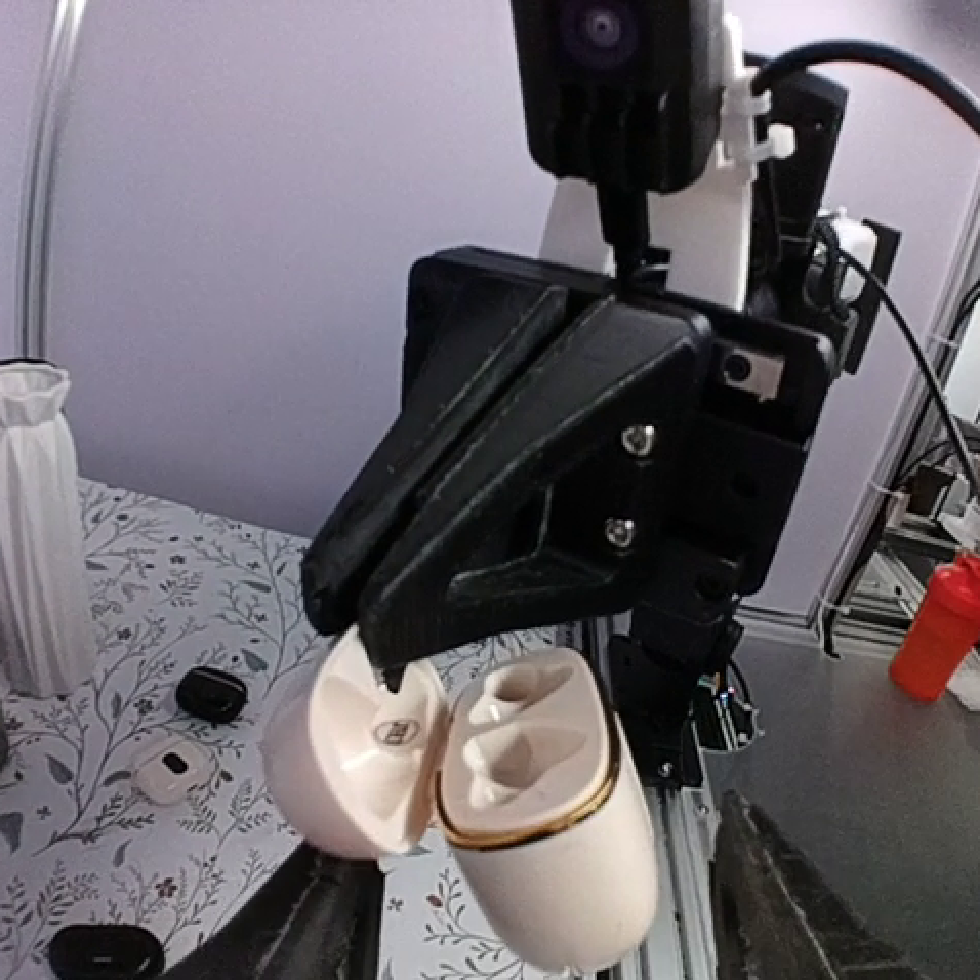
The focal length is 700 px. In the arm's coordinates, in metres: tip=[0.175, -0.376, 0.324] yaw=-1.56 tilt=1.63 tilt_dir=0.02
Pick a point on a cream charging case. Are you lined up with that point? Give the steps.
Cream charging case: pixel (525, 773)
Where the gripper would land if it went straight down: (546, 836)
Gap right in the picture ≈ -0.008 m
Gap up in the picture ≈ -0.010 m (as if seen from straight overhead; perspective puts the point's pixel above the landing spot)
Picture right, in the arm's axes = (cos(yaw), sin(yaw)) = (cos(-1.56), sin(-1.56)) = (0.011, -1.000)
Picture up, in the arm's axes = (-sin(yaw), cos(yaw)) = (1.000, 0.011)
Move = gap right * picture right + gap up * picture up = -0.008 * (0.011, -1.000) + (-0.010) * (1.000, 0.011) = (-0.010, 0.008) m
Target = tip + move = (0.175, -0.376) + (-0.010, 0.008) = (0.165, -0.368) m
Distance to move = sqrt((-0.010)^2 + 0.008^2) = 0.013 m
Lined up (within 0.02 m)? 0.013 < 0.02, so yes
